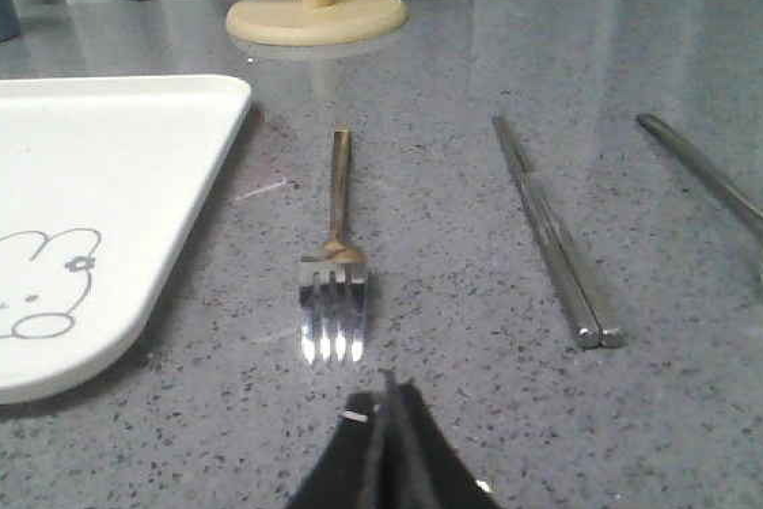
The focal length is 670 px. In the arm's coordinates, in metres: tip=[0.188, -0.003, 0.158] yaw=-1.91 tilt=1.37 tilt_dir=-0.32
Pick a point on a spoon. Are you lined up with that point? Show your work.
Spoon: at (739, 213)
Where the gripper would land if lowered straight down: below the picture
Gap right in the picture ≈ 0.140 m
Gap up in the picture ≈ 0.161 m
Picture right, in the arm's axes = (cos(yaw), sin(yaw)) = (cos(-1.91), sin(-1.91)) = (-0.333, -0.943)
Picture up, in the arm's axes = (-sin(yaw), cos(yaw)) = (0.943, -0.333)
Move = gap right · picture right + gap up · picture up = 0.140 · (-0.333, -0.943) + 0.161 · (0.943, -0.333) = (0.105, -0.186) m
New position = tip + move = (0.188, -0.003) + (0.105, -0.186) = (0.293, -0.189) m
Length of the move = √(0.105² + (-0.186)²) = 0.214 m
Lined up (within 0.02 m)? 0.214 ≥ 0.02, so no
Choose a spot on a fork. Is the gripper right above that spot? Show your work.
Fork: at (336, 239)
Where the gripper would land if lowered straight down: below the picture
Gap right in the picture ≈ -0.023 m
Gap up in the picture ≈ 0.147 m
Picture right, in the arm's axes = (cos(yaw), sin(yaw)) = (cos(-1.91), sin(-1.91)) = (-0.333, -0.943)
Picture up, in the arm's axes = (-sin(yaw), cos(yaw)) = (0.943, -0.333)
Move = gap right · picture right + gap up · picture up = -0.023 · (-0.333, -0.943) + 0.147 · (0.943, -0.333) = (0.146, -0.027) m
New position = tip + move = (0.188, -0.003) + (0.146, -0.027) = (0.334, -0.030) m
Length of the move = √(0.146² + (-0.027)²) = 0.148 m
Lined up (within 0.02 m)? 0.148 ≥ 0.02, so no
